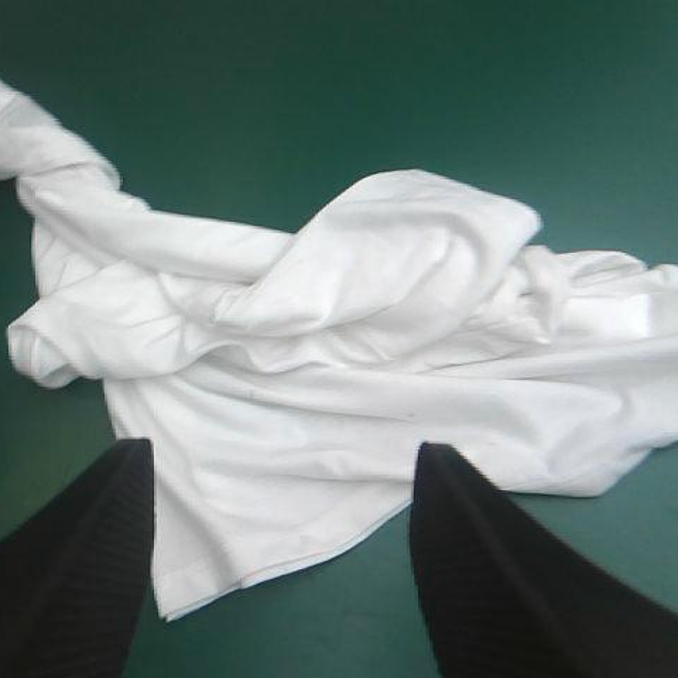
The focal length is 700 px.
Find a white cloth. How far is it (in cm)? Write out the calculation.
Pixel: (287, 366)
Edges: (242, 587), (330, 203)
Span in the image = √((330 − 242)² + (587 − 203)²) = 394 px
Actual span ≈ 24.1 cm
Depth = focal length × actual span / span in the image = 700 × 24.1 / 394 = 42.8 cm
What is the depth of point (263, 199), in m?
0.50
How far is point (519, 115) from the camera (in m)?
0.47
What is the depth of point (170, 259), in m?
0.49
